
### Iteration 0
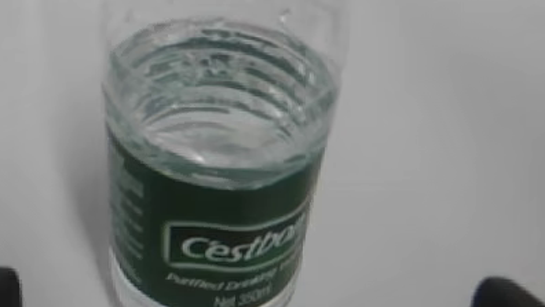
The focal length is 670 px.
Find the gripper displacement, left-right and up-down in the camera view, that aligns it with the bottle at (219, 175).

Move 7 millimetres to the left and 8 millimetres up.


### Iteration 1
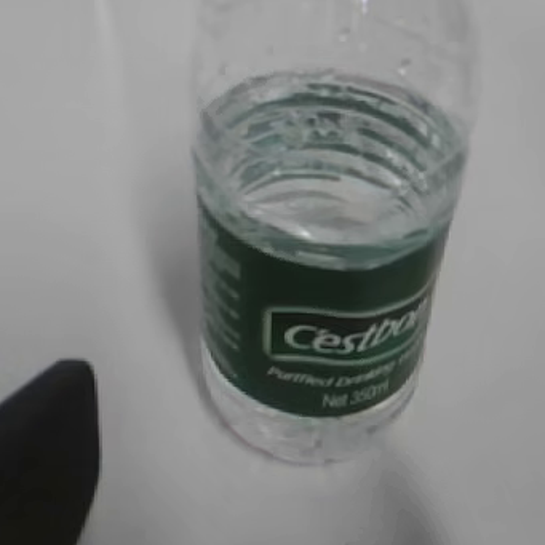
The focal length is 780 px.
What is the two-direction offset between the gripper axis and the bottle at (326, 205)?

Jog 7 millimetres to the left and 16 millimetres up.


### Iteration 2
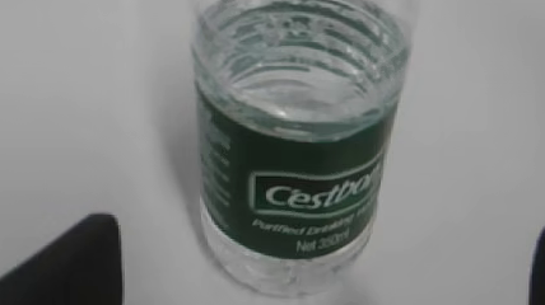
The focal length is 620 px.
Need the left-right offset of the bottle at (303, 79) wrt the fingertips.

7 millimetres to the left.

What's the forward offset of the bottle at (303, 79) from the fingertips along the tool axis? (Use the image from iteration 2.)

Looks like 42 millimetres.

